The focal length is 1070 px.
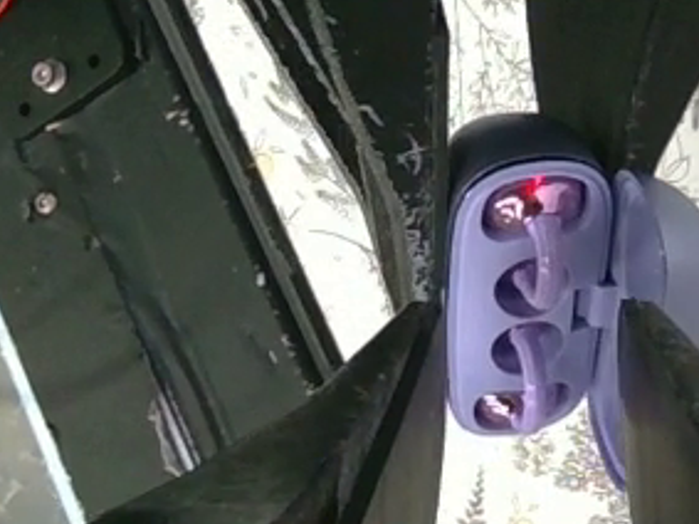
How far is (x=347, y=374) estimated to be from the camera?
0.116 metres

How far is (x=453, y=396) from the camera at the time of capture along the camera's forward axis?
19.5 cm

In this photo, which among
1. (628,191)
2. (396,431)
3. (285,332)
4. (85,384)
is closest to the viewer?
(396,431)

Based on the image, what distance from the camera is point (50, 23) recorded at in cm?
47.5

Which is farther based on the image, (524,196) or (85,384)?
(85,384)

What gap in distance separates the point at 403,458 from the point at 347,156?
0.338 feet

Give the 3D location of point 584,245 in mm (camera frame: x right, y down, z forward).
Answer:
(39, -3, 175)

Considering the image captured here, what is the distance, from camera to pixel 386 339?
126mm

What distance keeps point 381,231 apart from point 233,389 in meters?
0.267

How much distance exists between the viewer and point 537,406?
0.621 feet

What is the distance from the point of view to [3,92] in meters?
0.488

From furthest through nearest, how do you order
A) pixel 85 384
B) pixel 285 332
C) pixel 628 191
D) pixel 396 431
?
pixel 85 384
pixel 285 332
pixel 628 191
pixel 396 431

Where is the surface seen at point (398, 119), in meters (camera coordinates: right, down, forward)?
(0.008, -0.021, 0.158)

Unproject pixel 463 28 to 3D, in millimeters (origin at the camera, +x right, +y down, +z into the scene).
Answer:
(44, -89, 401)

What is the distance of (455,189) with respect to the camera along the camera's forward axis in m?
0.172

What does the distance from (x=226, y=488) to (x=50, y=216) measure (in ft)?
1.356

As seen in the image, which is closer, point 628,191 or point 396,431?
point 396,431

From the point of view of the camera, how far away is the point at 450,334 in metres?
0.187

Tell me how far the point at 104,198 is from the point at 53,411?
0.093 meters

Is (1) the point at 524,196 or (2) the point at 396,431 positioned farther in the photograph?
(1) the point at 524,196

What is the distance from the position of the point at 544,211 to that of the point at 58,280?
345 millimetres

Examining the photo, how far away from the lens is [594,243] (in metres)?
0.175

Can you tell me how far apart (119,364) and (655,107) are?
33.9cm
